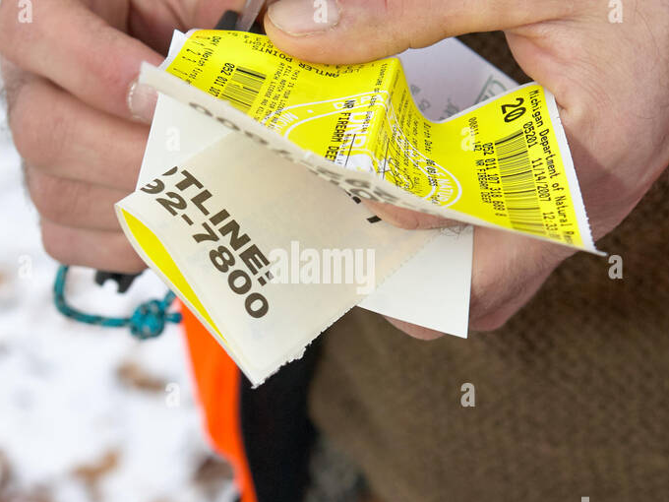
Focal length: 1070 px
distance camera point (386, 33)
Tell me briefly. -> That's 0.257 m.
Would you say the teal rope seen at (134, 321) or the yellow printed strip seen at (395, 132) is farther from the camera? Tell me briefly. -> I'd go with the teal rope.
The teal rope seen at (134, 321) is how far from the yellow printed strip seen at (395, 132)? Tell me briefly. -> I get 0.136 m.
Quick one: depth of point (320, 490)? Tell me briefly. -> 0.468 m.
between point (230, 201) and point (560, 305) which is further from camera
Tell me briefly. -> Point (560, 305) is the more distant one.
